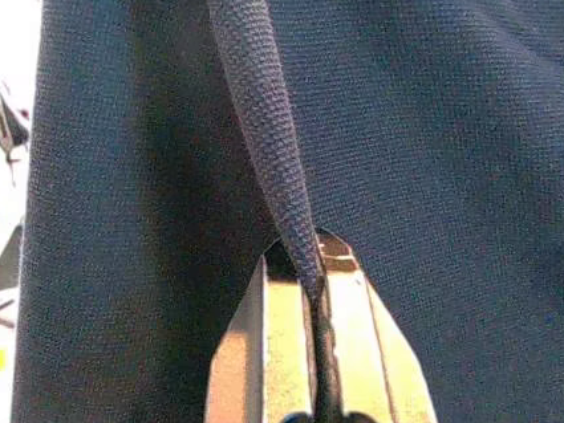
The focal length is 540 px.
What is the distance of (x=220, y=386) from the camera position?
0.067 metres

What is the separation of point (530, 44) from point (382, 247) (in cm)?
6.0

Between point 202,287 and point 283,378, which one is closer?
point 283,378

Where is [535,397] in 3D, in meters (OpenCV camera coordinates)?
(0.056, 0.041, 0.122)

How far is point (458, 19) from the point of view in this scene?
109mm

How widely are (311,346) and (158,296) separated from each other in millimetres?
36

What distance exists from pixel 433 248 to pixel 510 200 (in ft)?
0.071

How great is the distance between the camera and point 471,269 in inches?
4.57

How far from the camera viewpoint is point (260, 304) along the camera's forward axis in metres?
0.074

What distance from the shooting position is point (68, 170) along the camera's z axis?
88 millimetres

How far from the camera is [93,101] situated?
0.089m

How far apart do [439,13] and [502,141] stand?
0.098ft

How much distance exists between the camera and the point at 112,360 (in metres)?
0.092

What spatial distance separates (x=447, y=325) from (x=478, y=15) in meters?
0.065

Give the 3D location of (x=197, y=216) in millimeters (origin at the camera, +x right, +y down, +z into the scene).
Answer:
(-16, 1, 99)

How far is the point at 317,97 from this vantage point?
10.3cm

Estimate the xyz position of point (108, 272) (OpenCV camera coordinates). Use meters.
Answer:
(-0.029, 0.010, 0.091)

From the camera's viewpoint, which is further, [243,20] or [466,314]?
[466,314]

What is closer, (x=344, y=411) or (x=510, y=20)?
(x=344, y=411)

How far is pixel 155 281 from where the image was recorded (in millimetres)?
96

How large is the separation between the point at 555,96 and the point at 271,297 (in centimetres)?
8.6
